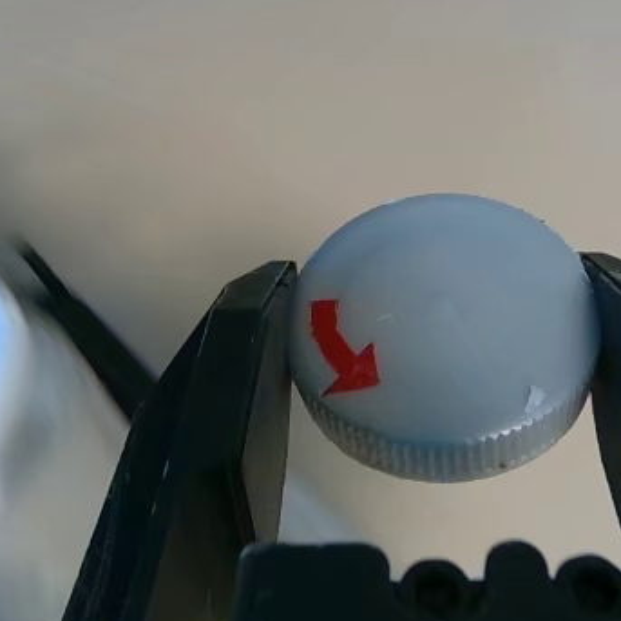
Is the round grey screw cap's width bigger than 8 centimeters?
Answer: Nope.
